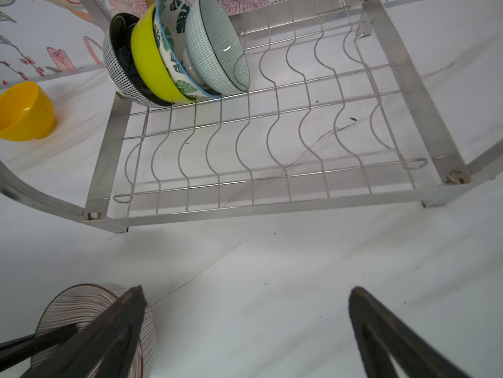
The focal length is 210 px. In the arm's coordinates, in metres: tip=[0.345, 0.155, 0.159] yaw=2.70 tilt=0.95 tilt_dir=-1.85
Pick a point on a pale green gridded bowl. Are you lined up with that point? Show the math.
Pale green gridded bowl: pixel (211, 45)
Where the gripper would land if lowered straight down: (273, 294)
Offset right in the image ~ -0.037 m
Offset up in the image ~ 0.221 m
Image right, in the arm's axes = (cos(yaw), sin(yaw)) = (cos(2.70), sin(2.70)) = (-0.904, 0.427)
Image up, in the arm's axes = (-sin(yaw), cos(yaw)) = (-0.427, -0.904)
Move = offset right * image right + offset up * image up = -0.037 * (-0.904, 0.427) + 0.221 * (-0.427, -0.904) = (-0.061, -0.216) m
New position = tip + move = (0.345, 0.155) + (-0.061, -0.216) = (0.284, -0.061) m
Length of the move = sqrt((-0.061)**2 + (-0.216)**2) = 0.224 m
Lined up (within 0.02 m)? 0.224 >= 0.02, so no
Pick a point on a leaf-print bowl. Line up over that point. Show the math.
Leaf-print bowl: pixel (172, 61)
Where the gripper would land if lowered straight down: (273, 294)
Offset right in the image ~ -0.084 m
Offset up in the image ~ 0.218 m
Image right, in the arm's axes = (cos(yaw), sin(yaw)) = (cos(2.70), sin(2.70)) = (-0.904, 0.427)
Image up, in the arm's axes = (-sin(yaw), cos(yaw)) = (-0.427, -0.904)
Move = offset right * image right + offset up * image up = -0.084 * (-0.904, 0.427) + 0.218 * (-0.427, -0.904) = (-0.017, -0.233) m
New position = tip + move = (0.345, 0.155) + (-0.017, -0.233) = (0.328, -0.078) m
Length of the move = sqrt((-0.017)**2 + (-0.233)**2) = 0.234 m
Lined up before moving (within 0.02 m)? 0.234 >= 0.02, so no
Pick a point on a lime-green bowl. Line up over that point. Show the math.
Lime-green bowl: pixel (148, 68)
Where the gripper would land if lowered straight down: (273, 294)
Offset right in the image ~ -0.118 m
Offset up in the image ~ 0.224 m
Image right, in the arm's axes = (cos(yaw), sin(yaw)) = (cos(2.70), sin(2.70)) = (-0.904, 0.427)
Image up, in the arm's axes = (-sin(yaw), cos(yaw)) = (-0.427, -0.904)
Move = offset right * image right + offset up * image up = -0.118 * (-0.904, 0.427) + 0.224 * (-0.427, -0.904) = (0.011, -0.253) m
New position = tip + move = (0.345, 0.155) + (0.011, -0.253) = (0.356, -0.098) m
Length of the move = sqrt(0.011**2 + (-0.253)**2) = 0.253 m
Lined up before moving (within 0.02 m)? 0.253 >= 0.02, so no
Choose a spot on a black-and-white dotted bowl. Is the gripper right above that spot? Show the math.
Black-and-white dotted bowl: pixel (112, 65)
Where the gripper would land if lowered straight down: (273, 294)
Offset right in the image ~ -0.159 m
Offset up in the image ~ 0.227 m
Image right, in the arm's axes = (cos(yaw), sin(yaw)) = (cos(2.70), sin(2.70)) = (-0.904, 0.427)
Image up, in the arm's axes = (-sin(yaw), cos(yaw)) = (-0.427, -0.904)
Move = offset right * image right + offset up * image up = -0.159 * (-0.904, 0.427) + 0.227 * (-0.427, -0.904) = (0.047, -0.273) m
New position = tip + move = (0.345, 0.155) + (0.047, -0.273) = (0.392, -0.118) m
Length of the move = sqrt(0.047**2 + (-0.273)**2) = 0.277 m
Lined up (within 0.02 m)? 0.277 >= 0.02, so no
